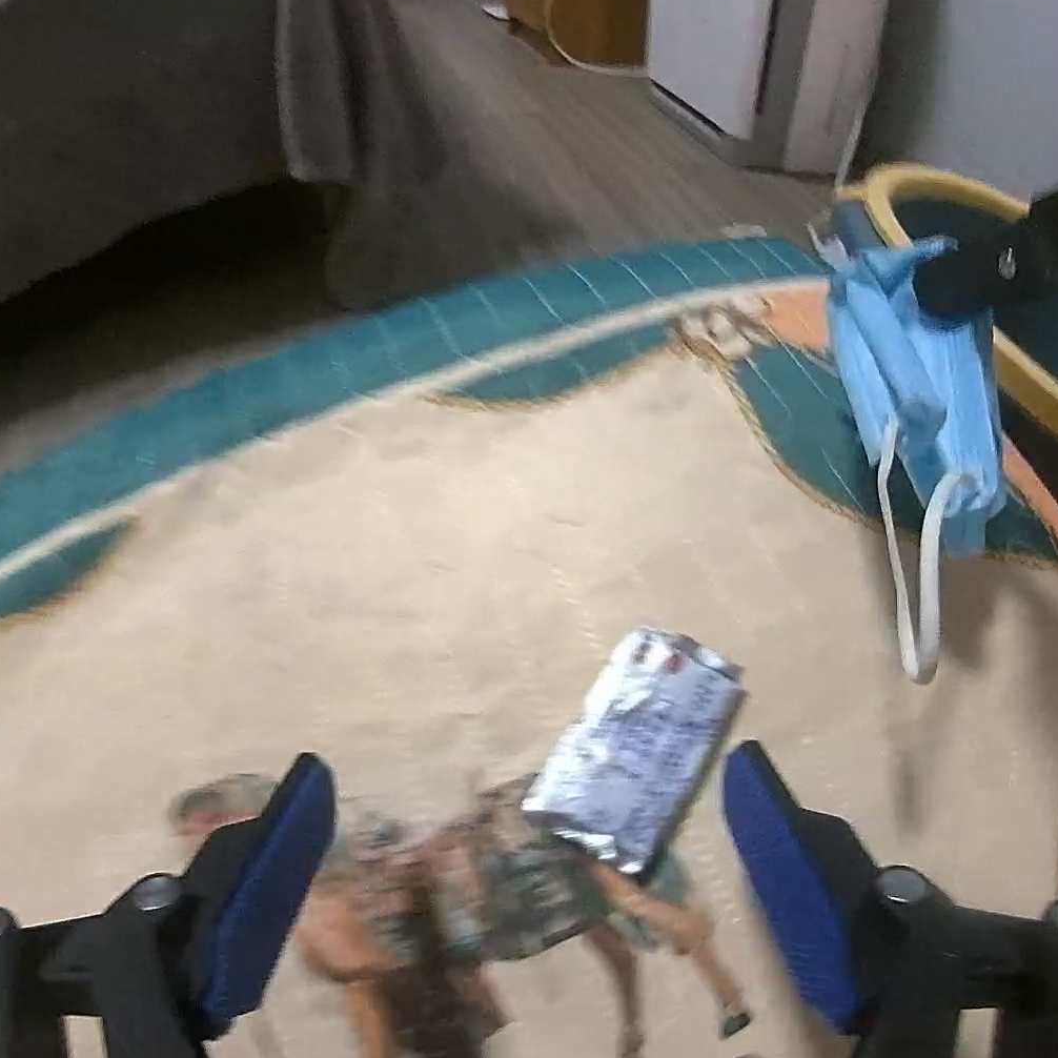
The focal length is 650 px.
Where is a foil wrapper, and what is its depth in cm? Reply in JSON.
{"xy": [627, 765], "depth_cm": 14.3}
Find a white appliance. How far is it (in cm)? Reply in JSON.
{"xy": [720, 53], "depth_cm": 69.2}
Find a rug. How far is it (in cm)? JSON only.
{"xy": [382, 547], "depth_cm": 18.1}
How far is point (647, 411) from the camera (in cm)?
20.0
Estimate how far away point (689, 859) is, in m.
0.140
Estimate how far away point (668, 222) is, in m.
0.691
